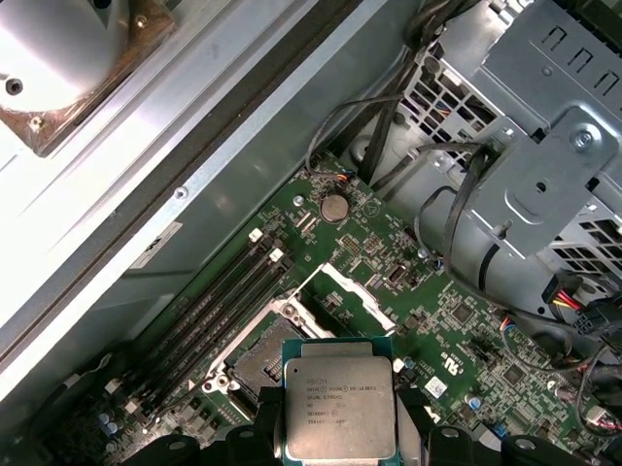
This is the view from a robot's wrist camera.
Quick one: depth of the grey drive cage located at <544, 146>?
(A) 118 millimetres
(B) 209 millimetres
B
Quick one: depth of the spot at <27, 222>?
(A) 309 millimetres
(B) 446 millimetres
A
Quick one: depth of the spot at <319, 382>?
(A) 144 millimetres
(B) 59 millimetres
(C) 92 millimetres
A
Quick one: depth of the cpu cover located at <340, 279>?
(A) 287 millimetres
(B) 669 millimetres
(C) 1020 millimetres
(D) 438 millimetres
A
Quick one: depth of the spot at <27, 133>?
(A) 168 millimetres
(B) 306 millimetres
B
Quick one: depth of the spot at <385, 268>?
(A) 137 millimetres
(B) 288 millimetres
B
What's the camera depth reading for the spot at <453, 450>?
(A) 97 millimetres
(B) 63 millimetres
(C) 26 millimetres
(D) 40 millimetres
A
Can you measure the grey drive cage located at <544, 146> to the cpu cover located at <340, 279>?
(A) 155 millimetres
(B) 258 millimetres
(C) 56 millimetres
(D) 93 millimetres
A
